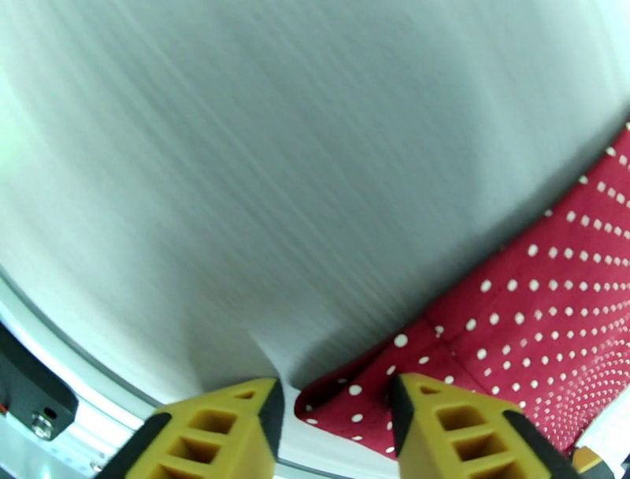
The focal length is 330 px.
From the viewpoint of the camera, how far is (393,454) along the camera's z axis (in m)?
0.108

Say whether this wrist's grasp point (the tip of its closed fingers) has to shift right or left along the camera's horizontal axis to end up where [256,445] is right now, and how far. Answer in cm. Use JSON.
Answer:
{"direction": "left", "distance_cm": 1.8}

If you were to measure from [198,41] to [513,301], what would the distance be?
0.101 m

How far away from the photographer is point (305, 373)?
0.085 meters

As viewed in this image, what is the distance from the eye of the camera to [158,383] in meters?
0.078

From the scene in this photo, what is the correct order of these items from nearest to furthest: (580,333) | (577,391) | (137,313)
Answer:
1. (137,313)
2. (580,333)
3. (577,391)

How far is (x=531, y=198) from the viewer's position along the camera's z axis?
75mm

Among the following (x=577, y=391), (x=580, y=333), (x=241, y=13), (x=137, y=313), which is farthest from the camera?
(x=577, y=391)

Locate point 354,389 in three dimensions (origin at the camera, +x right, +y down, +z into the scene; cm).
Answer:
(0.8, 4.4, 8.5)

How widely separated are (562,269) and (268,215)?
0.289 feet

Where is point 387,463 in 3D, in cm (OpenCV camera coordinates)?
(3.1, 11.1, 12.8)

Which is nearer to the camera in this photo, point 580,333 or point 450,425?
point 450,425

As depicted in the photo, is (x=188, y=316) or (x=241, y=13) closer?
(x=241, y=13)

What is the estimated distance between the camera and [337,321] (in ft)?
0.257

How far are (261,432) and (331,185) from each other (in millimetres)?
58

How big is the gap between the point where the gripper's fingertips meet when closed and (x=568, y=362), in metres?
0.098

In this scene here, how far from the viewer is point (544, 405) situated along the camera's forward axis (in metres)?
0.116

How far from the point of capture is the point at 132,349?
0.071m

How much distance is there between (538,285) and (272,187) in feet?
0.266

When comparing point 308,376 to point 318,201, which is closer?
point 318,201

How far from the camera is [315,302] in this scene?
0.075 m

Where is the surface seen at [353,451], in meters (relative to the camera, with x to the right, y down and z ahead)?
(0.012, 0.090, 0.113)

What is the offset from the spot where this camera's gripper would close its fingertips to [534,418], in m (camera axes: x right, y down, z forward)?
(0.107, 0.048, 0.032)

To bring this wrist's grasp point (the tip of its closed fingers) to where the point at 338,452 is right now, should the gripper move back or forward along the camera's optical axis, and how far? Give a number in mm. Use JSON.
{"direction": "forward", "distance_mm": 21}

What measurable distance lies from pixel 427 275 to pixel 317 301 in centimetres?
2.7

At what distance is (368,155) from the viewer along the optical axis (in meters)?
0.062

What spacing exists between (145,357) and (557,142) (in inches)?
4.90
